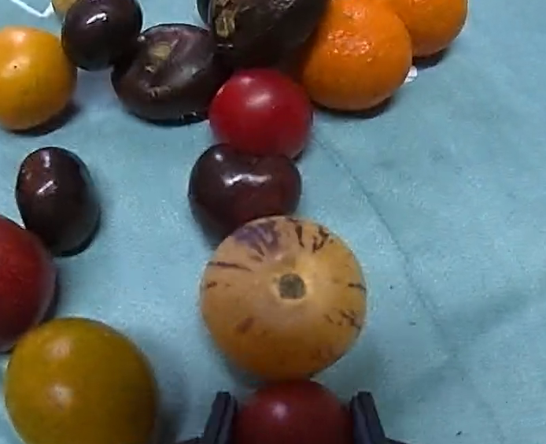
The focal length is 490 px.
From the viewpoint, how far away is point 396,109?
0.582 feet

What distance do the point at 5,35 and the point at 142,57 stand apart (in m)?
0.052

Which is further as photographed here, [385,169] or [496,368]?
[385,169]

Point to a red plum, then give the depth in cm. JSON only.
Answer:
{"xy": [293, 442], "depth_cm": 9.9}

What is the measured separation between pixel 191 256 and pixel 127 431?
0.059 m

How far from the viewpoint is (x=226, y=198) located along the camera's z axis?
130 mm

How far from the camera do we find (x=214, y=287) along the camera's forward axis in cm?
11.3

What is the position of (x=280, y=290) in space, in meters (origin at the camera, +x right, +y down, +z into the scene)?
(0.002, 0.015, 0.107)

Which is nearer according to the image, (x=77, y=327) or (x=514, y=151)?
(x=77, y=327)

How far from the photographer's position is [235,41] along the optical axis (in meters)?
0.142

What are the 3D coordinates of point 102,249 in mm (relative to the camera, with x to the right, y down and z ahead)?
(-52, 7, 142)

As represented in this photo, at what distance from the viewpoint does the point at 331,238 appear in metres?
0.117

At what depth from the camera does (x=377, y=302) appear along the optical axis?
0.459ft

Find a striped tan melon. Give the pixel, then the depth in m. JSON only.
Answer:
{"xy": [282, 295], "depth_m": 0.106}

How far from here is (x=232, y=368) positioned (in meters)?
0.128

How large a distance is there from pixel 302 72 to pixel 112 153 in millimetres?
69

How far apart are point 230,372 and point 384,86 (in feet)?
0.344

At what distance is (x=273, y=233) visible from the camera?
0.113 meters

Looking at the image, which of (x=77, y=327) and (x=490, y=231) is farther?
(x=490, y=231)
